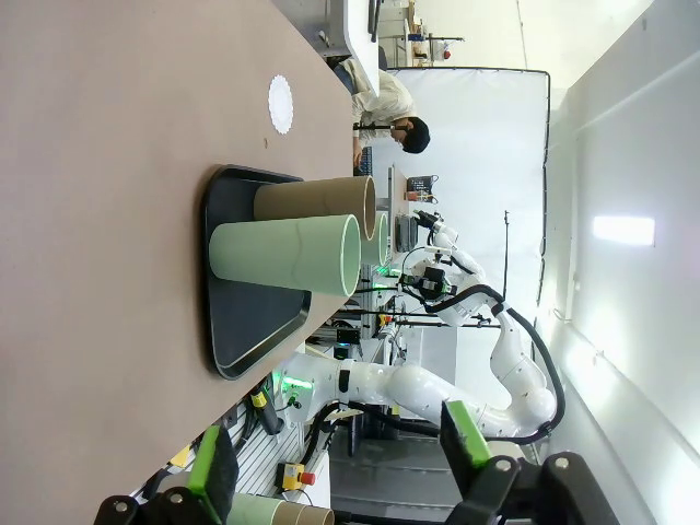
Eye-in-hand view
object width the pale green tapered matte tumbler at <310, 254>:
0.07 m
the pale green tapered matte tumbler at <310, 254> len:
0.16 m
